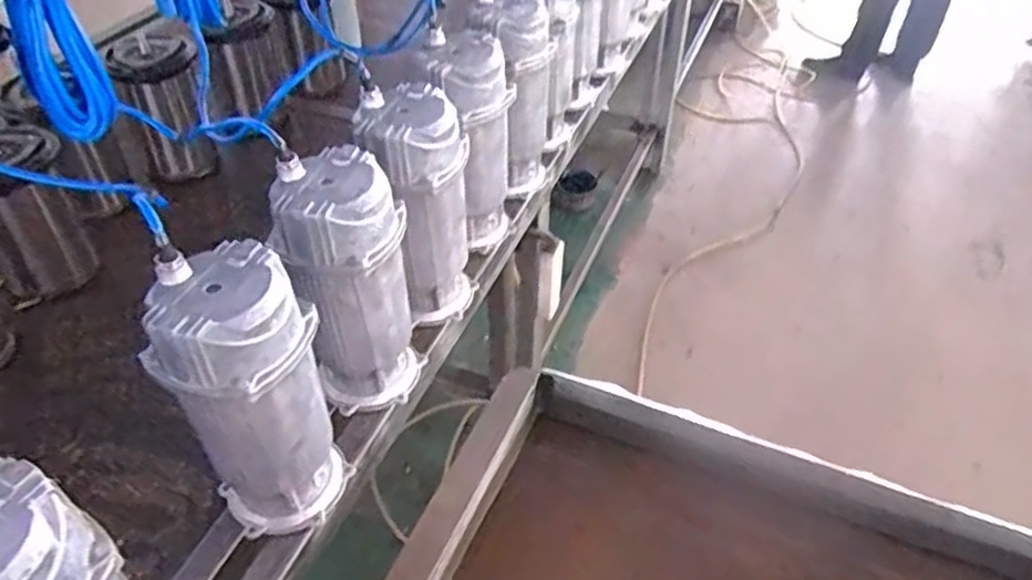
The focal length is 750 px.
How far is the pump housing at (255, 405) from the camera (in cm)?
73.1
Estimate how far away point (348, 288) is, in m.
0.793
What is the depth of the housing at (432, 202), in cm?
95.8
